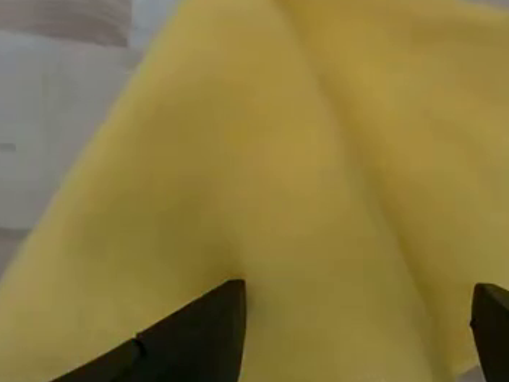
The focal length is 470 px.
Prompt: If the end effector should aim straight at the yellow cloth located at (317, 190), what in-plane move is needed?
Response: 1.0 cm to the left and 2.4 cm up, roughly.

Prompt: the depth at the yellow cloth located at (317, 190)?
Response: Estimated at 11.0 cm.

